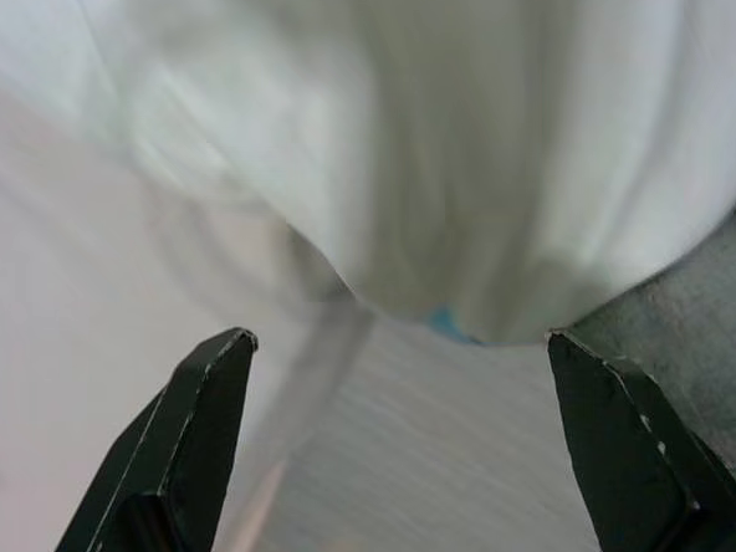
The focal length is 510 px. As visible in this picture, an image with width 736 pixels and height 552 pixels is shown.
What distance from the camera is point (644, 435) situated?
0.249ft

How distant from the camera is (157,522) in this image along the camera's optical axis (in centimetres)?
6.9

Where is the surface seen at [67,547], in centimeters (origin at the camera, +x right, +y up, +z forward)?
(-3.7, -3.3, 6.1)

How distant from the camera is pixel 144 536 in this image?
0.225 feet

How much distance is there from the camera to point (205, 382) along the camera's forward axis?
8.4cm

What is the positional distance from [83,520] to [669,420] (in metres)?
0.083

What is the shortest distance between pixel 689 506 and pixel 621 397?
0.063 ft

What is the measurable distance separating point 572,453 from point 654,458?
2.8cm

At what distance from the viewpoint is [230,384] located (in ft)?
0.313

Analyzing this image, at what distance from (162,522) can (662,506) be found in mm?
70

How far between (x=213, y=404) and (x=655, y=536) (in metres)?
0.071

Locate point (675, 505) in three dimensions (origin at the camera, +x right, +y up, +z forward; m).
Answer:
(0.042, -0.032, 0.069)

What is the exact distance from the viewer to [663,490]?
7.1 centimetres

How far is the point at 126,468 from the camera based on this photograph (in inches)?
2.74

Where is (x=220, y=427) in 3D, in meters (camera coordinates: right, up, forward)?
(-0.026, -0.027, 0.089)

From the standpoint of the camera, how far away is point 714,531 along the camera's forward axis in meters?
0.065

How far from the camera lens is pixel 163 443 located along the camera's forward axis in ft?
0.239
